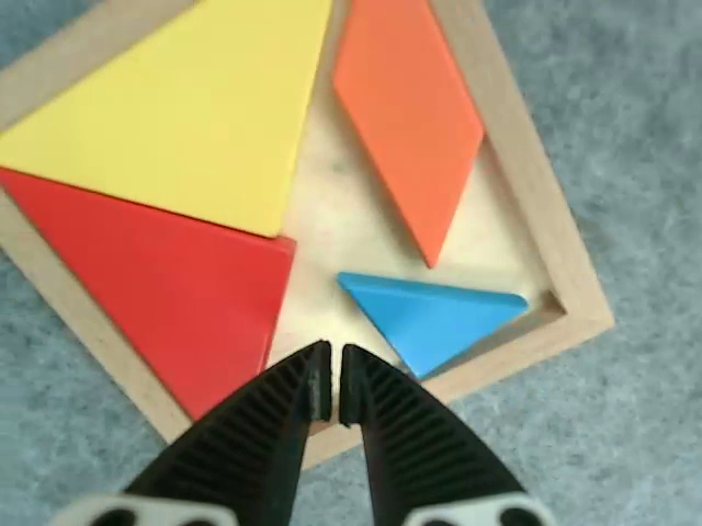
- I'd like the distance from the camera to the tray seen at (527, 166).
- About 11 cm from the camera.
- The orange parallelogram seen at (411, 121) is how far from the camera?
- It's roughly 11 cm from the lens.
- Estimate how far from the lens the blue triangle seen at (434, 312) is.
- Around 13 cm.
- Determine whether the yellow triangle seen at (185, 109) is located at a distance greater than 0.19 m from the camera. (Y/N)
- N.
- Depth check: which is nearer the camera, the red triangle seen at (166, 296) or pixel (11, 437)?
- I'd say the red triangle seen at (166, 296).
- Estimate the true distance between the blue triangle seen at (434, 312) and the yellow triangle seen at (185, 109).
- The distance is about 7 cm.
